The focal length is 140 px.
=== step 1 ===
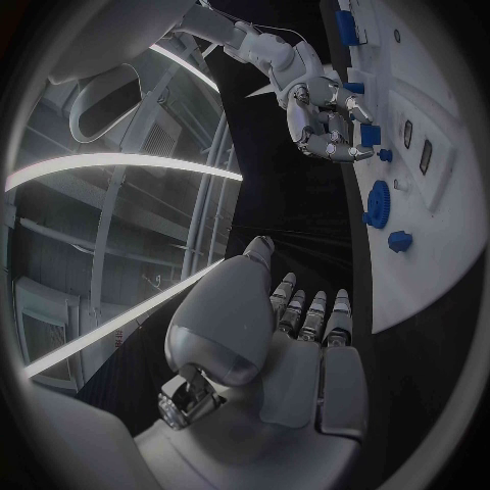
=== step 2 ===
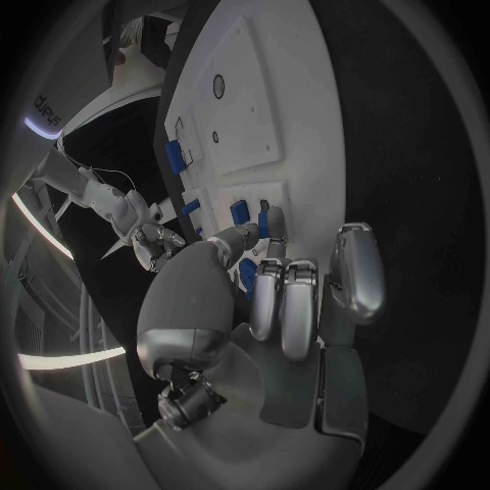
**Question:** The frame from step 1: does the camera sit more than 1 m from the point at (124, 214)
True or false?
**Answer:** True

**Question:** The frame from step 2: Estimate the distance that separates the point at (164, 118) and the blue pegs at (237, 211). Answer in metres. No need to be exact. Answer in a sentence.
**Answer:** Measured point to point, the point at (164, 118) and the blue pegs at (237, 211) are 0.4 m apart.

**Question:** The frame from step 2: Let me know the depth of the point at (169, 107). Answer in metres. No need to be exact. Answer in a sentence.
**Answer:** The point at (169, 107) has a depth from the camera of 0.2 m.

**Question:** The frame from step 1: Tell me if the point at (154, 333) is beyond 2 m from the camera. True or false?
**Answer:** False

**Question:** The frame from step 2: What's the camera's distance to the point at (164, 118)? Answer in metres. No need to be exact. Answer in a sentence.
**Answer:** The point at (164, 118) lies at roughly 0.3 m from the camera.

